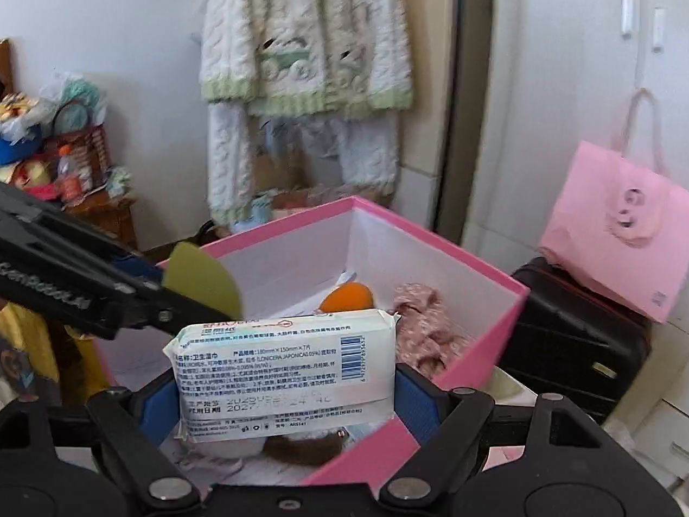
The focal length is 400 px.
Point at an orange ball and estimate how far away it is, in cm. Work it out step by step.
Pixel: (352, 296)
Opposite edges: (324, 299), (372, 294)
Size in the image = sqrt((372 - 324)**2 + (299 - 294)**2) = 48 px
Real size ~ 4.8 cm
Depth = focal length * real size / size in the image = 400 * 4.8 / 48 = 40.0 cm
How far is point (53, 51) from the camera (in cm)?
101.7
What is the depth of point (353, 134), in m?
1.15
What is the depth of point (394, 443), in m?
0.22
